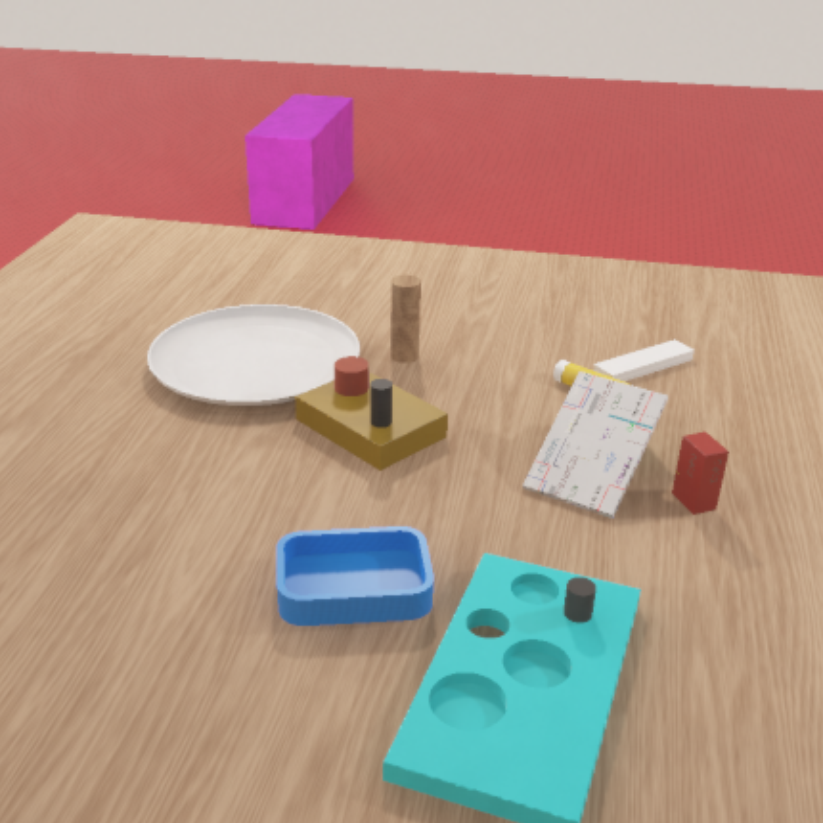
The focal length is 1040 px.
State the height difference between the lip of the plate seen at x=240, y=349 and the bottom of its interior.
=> 1.3 cm.
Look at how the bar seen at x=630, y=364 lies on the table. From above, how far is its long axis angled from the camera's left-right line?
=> 32°.
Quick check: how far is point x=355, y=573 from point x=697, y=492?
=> 25.5 cm.
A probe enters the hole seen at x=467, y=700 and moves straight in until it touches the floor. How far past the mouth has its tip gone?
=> 0.8 cm.
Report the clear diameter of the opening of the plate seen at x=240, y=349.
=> 18.7 cm.
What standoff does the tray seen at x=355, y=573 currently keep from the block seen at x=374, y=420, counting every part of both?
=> 10.1 cm.
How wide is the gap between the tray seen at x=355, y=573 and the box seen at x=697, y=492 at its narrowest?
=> 20.4 cm.
